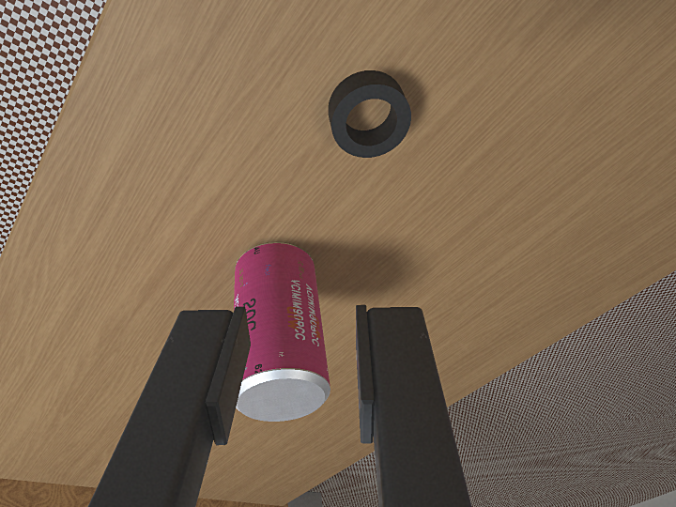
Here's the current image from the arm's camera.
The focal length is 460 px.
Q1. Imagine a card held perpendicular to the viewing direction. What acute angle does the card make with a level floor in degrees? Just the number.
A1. 46

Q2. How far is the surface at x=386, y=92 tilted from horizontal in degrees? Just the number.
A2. 0

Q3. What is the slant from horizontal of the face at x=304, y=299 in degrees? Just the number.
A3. 90

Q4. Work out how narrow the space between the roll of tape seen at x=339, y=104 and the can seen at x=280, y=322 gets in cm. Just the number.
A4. 10

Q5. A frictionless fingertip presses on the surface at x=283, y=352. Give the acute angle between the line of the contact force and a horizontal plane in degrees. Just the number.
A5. 0

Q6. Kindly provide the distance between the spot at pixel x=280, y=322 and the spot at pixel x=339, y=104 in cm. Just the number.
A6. 14

